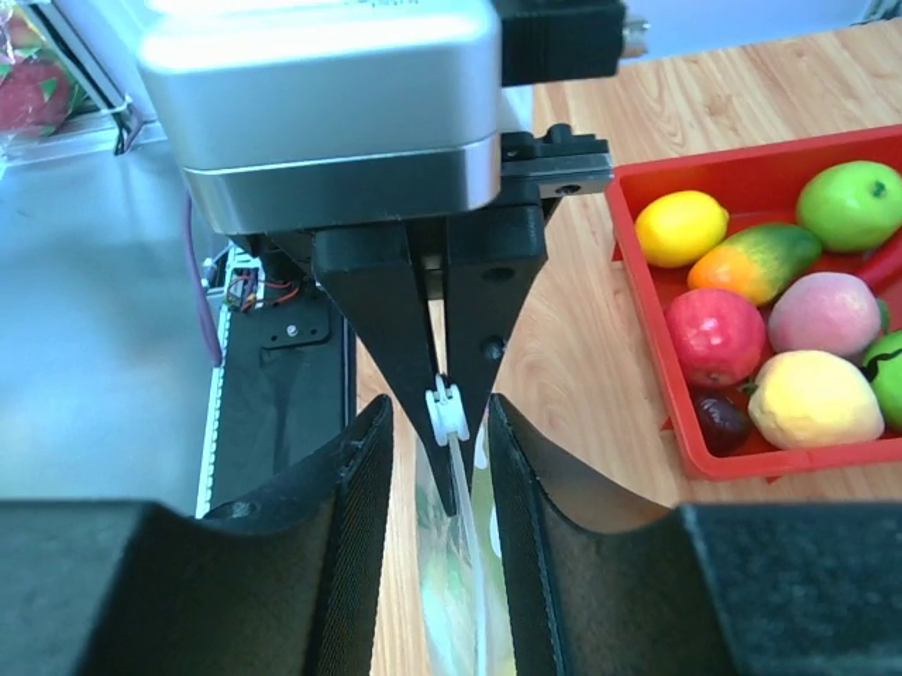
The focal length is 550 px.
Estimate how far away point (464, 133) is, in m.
0.068
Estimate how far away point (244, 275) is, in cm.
59.2
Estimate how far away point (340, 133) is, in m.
0.066
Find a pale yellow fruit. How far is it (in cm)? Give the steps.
Position in the image: (812, 400)
Endpoints: (809, 351), (819, 445)
Size in the image = sqrt((819 - 809)^2 + (445 - 351)^2) = 95 px
True size: about 6.7 cm
Distance from the camera = focal length * true size / size in the image = 550 * 6.7 / 95 = 38.8 cm
